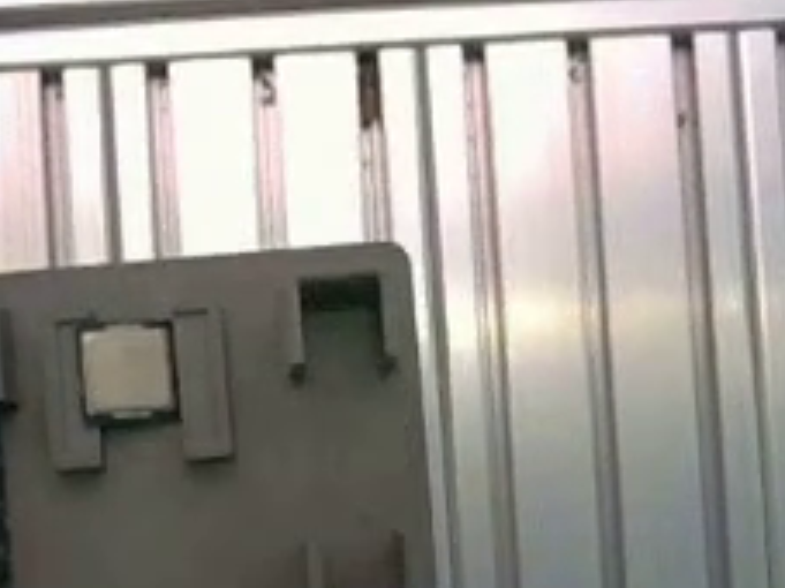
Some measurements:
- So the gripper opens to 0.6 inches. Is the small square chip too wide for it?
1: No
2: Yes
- 2: Yes
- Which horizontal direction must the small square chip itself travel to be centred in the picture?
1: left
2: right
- 2: right
